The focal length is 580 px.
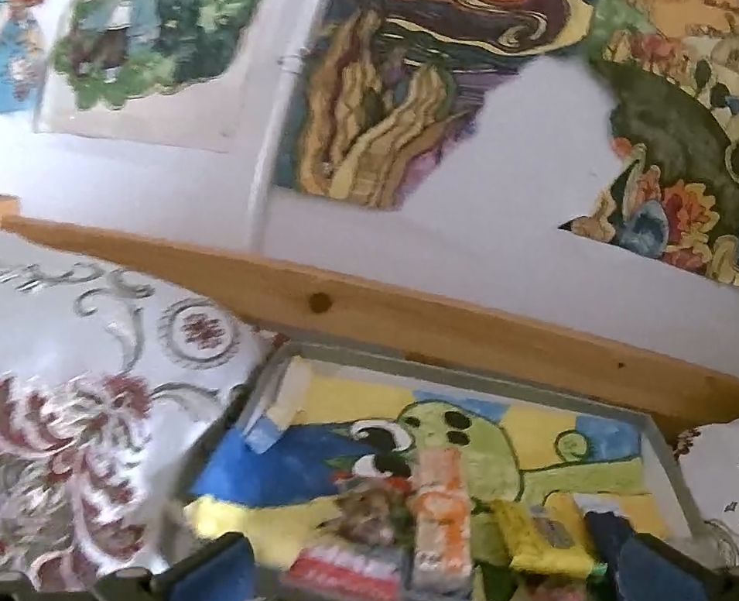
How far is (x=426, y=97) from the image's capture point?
0.54m

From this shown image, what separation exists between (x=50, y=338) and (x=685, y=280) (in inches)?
23.09

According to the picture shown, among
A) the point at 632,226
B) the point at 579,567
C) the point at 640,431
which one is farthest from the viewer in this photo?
the point at 632,226

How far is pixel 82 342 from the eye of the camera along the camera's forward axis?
1.224 ft

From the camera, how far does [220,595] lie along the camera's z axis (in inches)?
4.37

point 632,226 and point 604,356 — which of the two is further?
point 632,226

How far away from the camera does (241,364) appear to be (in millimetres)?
451

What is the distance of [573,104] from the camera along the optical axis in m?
0.53

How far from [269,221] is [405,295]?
166 mm

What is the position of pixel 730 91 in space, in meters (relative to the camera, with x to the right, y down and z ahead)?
(0.370, -0.242, 0.497)

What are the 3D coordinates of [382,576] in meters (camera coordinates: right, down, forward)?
(0.005, 0.149, 0.286)

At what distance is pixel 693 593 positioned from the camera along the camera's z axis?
8.5cm

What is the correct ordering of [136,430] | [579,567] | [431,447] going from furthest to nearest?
[431,447], [136,430], [579,567]

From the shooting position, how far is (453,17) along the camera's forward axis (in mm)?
522

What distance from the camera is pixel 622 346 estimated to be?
497 millimetres

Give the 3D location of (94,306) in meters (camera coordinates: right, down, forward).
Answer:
(-0.206, -0.003, 0.394)

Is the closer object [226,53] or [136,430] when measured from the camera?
[136,430]

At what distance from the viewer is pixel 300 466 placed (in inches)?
16.08

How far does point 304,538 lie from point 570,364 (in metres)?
0.30

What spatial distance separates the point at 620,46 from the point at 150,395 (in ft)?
1.75

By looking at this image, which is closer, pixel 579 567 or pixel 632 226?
pixel 579 567

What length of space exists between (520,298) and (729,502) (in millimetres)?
283

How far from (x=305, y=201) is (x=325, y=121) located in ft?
0.27
